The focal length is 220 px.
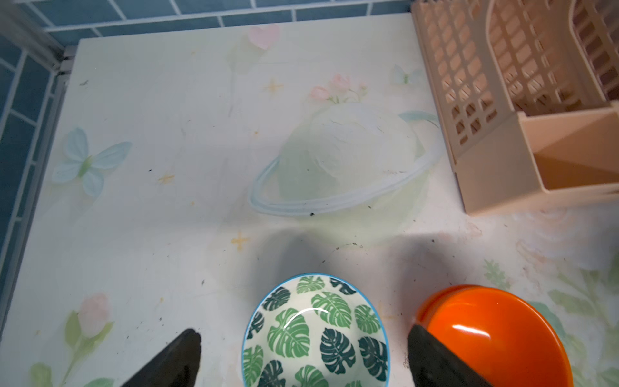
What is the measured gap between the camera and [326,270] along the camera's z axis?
25.8cm

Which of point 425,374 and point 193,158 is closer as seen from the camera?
point 425,374

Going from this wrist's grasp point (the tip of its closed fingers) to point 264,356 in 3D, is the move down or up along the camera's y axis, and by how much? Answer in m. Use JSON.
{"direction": "down", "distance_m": 0.081}

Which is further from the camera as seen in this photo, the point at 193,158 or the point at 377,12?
the point at 377,12

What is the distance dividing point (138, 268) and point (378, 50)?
44.0 cm

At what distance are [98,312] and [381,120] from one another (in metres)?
0.425

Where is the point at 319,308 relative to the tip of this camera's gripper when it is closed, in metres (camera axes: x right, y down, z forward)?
(0.016, 0.051, 0.131)

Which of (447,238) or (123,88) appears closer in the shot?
(447,238)

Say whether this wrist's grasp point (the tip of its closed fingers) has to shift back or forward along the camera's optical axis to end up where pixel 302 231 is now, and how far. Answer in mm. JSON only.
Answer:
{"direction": "forward", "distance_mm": 175}

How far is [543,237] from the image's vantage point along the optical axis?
257mm

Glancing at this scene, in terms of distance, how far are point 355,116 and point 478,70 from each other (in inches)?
5.40

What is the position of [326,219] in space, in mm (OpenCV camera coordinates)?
(28, 19, 272)

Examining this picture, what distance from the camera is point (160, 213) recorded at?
11.19 inches

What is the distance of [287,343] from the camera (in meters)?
0.219

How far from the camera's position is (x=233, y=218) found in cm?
27.8

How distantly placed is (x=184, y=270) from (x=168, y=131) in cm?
18.7

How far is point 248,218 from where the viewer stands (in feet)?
0.908

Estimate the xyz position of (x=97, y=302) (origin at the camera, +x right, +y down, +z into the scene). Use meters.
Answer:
(-0.249, 0.111, 0.262)

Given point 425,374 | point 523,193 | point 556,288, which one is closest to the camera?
point 425,374

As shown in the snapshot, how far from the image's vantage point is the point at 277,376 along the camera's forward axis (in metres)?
0.203

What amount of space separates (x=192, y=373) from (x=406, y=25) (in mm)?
463

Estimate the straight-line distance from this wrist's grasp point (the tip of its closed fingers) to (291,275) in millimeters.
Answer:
167

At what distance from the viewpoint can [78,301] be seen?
0.862ft

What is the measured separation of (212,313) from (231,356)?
0.048 m

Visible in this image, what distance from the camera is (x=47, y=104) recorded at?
33.8 cm

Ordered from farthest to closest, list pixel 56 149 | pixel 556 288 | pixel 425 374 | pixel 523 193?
pixel 56 149 > pixel 556 288 > pixel 523 193 > pixel 425 374

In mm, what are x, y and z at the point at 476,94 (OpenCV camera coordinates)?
(183, -109, 229)
